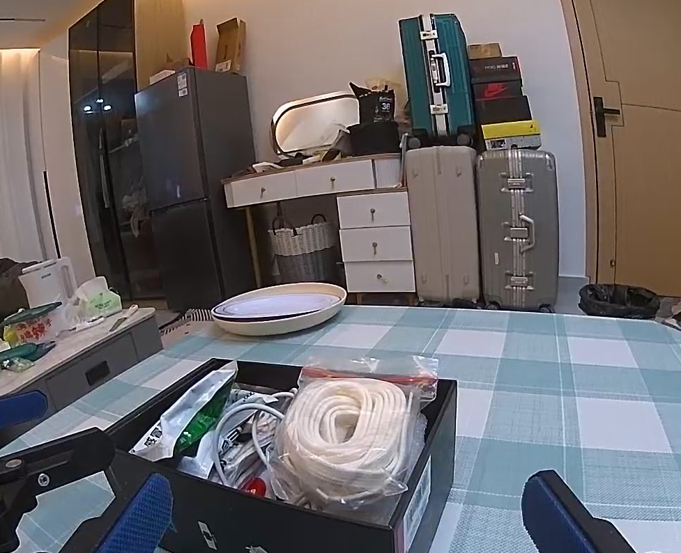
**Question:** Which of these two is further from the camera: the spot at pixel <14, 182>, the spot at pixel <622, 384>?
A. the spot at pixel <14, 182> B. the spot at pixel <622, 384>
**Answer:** A

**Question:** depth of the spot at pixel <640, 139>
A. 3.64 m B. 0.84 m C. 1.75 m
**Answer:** C

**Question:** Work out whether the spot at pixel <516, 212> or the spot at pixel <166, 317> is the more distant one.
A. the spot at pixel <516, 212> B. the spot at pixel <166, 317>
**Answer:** B

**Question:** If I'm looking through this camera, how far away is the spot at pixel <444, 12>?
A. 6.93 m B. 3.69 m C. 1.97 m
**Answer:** C

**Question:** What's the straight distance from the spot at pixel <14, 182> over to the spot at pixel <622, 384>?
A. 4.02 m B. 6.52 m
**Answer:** A

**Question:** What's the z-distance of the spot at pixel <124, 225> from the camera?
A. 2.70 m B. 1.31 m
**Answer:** A

